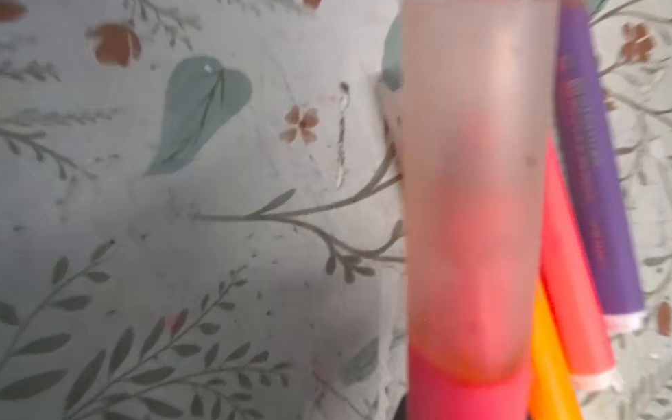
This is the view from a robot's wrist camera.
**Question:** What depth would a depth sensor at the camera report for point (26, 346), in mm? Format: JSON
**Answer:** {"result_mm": 131}

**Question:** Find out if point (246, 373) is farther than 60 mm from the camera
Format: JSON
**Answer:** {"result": true}

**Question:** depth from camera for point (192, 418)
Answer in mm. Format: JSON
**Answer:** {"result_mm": 132}

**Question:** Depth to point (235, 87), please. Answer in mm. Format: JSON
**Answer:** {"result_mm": 136}

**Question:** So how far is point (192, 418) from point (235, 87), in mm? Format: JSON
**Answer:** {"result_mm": 79}

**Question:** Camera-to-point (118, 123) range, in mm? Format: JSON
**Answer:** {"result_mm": 134}

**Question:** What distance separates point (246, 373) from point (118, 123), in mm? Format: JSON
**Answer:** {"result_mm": 68}

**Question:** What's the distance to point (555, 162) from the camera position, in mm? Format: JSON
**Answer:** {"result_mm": 128}

